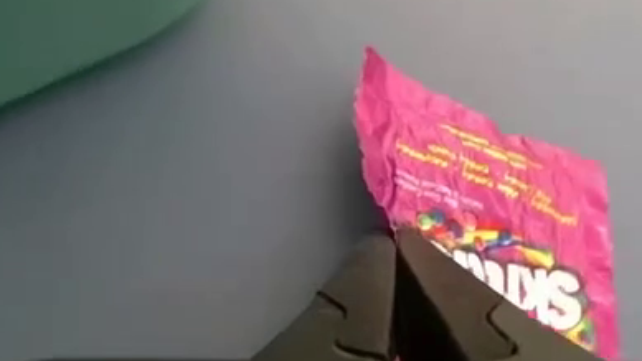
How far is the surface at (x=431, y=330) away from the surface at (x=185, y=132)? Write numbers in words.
Eight centimetres.

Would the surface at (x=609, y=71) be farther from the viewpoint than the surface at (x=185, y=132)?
Yes.

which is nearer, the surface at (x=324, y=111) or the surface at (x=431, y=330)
The surface at (x=431, y=330).

